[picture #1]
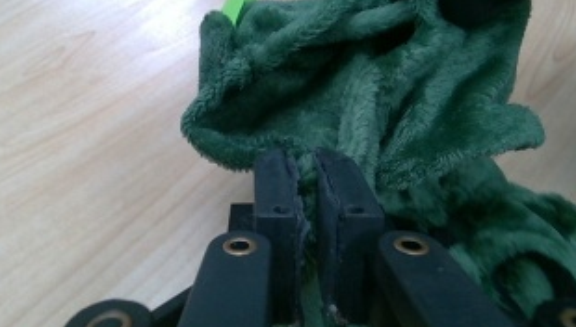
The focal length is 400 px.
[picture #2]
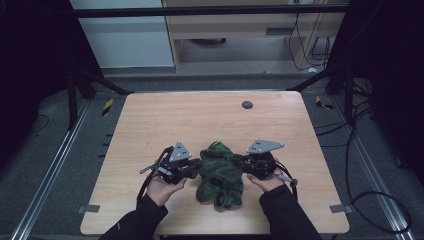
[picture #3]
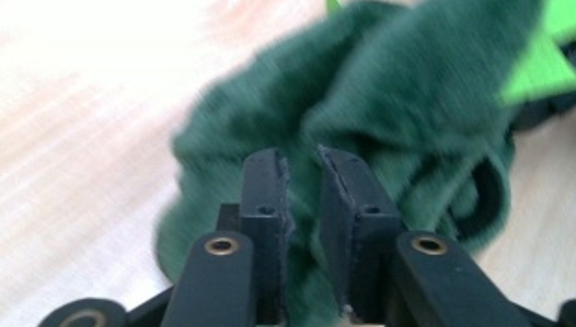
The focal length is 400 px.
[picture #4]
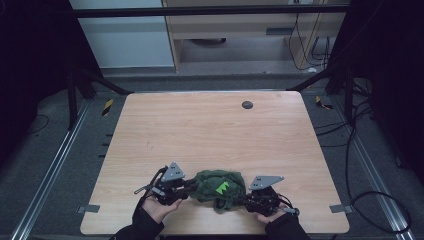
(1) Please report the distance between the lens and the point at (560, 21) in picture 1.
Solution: The depth is 33.0cm.
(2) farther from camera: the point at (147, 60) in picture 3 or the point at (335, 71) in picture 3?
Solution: The point at (147, 60) in picture 3 is further.
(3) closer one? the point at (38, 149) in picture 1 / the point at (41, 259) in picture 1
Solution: The point at (41, 259) in picture 1.
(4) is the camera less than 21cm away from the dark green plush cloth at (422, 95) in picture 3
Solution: yes
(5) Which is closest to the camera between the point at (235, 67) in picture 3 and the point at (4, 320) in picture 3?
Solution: The point at (4, 320) in picture 3, it seems.
